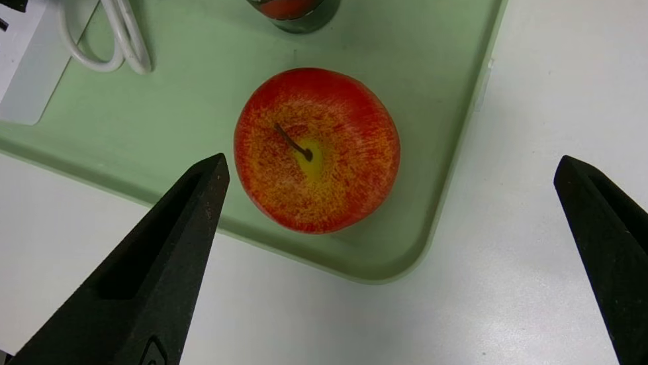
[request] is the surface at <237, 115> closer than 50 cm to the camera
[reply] yes
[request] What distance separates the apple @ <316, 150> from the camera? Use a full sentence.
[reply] From the lens, the apple @ <316, 150> is about 18.9 cm away.
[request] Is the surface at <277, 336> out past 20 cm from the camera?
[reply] yes
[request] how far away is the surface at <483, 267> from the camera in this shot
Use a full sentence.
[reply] Relative to the camera, the surface at <483, 267> sits at a depth of 23.3 cm.
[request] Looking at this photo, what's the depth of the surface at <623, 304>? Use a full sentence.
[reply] As far as I can tell, the surface at <623, 304> is 7.8 cm from the camera.
